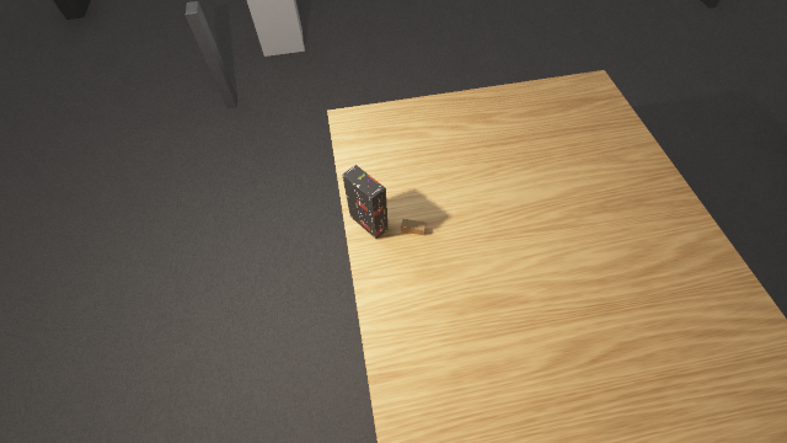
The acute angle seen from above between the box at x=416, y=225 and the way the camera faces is 77°.
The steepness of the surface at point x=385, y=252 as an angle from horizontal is 0°.
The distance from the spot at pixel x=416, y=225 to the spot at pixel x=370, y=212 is 13.2 centimeters.
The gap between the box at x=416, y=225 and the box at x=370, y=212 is 3.1 centimeters.
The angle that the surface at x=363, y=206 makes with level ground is 90°.
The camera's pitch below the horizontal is 57°.
